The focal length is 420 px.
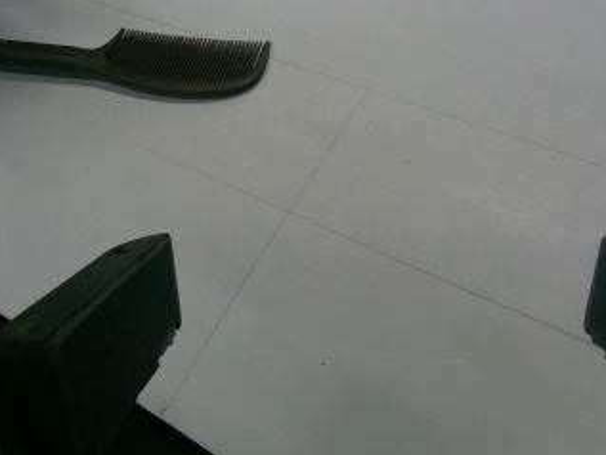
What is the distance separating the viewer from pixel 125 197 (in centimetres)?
23.6

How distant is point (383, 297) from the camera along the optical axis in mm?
189

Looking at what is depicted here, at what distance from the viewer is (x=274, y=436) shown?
17.1 centimetres

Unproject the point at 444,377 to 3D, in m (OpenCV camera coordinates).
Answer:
(0.060, 0.063, 0.170)

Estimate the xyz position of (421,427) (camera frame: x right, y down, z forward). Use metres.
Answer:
(0.048, 0.081, 0.163)

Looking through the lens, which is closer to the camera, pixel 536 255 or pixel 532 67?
pixel 536 255

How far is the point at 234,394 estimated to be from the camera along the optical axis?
0.18 m

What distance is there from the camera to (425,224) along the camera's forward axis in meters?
0.20

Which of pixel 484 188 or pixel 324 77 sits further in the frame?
pixel 324 77

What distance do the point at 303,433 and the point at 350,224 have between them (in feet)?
0.32

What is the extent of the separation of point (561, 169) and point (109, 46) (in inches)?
11.18

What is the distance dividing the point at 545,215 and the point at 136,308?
0.19m

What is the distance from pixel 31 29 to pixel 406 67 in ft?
0.89

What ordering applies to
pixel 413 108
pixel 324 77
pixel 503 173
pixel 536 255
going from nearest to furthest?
1. pixel 536 255
2. pixel 503 173
3. pixel 413 108
4. pixel 324 77

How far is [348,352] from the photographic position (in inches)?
7.11

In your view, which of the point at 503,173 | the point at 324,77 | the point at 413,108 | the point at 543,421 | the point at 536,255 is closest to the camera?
the point at 543,421

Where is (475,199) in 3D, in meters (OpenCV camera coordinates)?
(0.088, -0.014, 0.204)

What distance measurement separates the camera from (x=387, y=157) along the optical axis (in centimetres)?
22.2

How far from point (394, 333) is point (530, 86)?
166 mm

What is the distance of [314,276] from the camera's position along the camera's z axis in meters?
0.20

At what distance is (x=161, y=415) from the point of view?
0.595 feet

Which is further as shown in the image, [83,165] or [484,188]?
[83,165]

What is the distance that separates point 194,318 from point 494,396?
13.6cm
